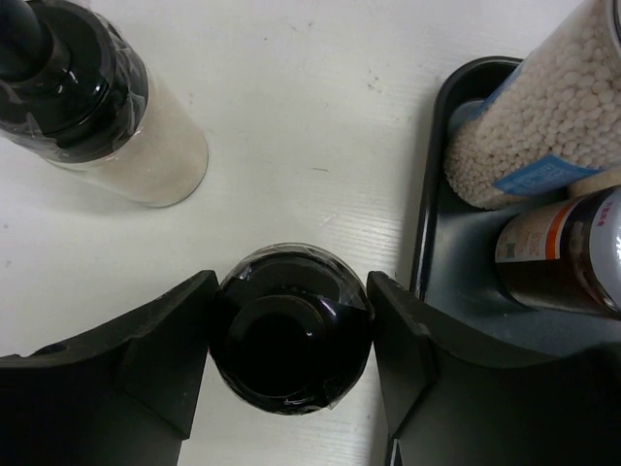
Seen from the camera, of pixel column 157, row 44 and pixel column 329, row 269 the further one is pixel column 157, row 44.
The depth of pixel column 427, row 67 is 9.9 in.
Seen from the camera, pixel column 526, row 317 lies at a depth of 9.2 in.
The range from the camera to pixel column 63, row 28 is 5.2 in.
